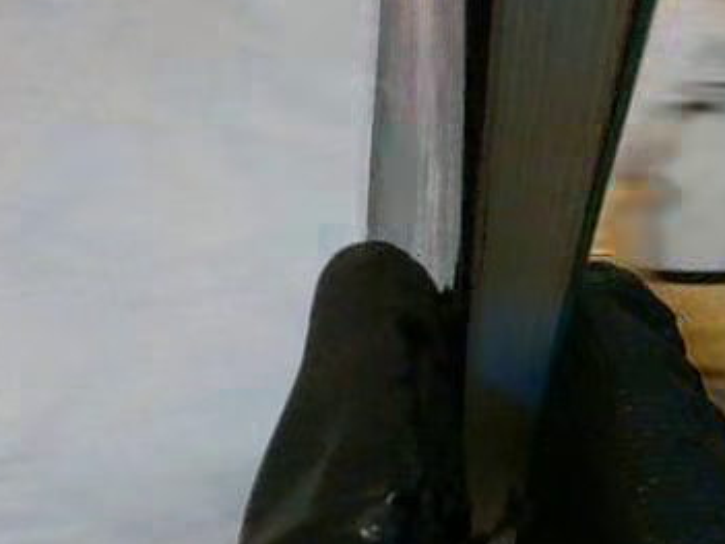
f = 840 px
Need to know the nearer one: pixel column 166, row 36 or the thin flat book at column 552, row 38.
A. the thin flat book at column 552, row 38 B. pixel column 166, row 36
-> A.
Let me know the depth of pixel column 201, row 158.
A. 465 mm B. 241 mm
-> A.
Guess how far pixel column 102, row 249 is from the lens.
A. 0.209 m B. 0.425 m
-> B.
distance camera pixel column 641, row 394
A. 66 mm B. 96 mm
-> A.
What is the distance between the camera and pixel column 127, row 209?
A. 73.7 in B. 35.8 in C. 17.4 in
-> C.
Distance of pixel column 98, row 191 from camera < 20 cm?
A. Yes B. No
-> B.
